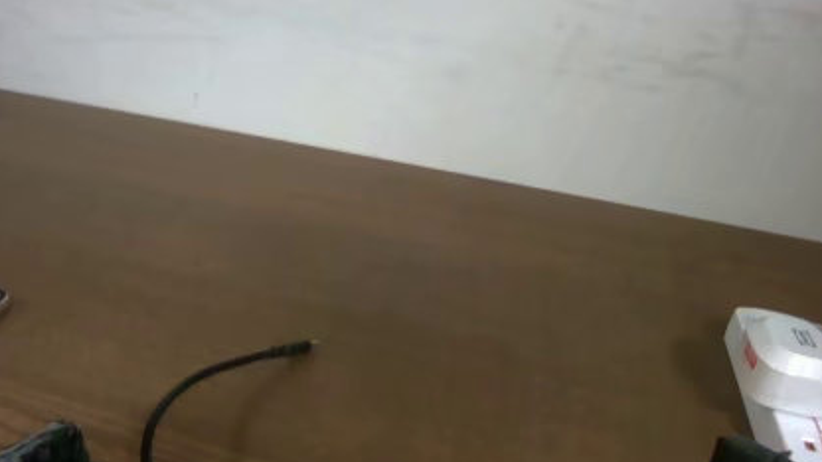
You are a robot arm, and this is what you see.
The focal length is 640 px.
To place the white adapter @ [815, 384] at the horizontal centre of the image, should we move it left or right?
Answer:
Left.
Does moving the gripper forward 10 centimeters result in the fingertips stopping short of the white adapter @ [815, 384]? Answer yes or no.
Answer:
Yes.
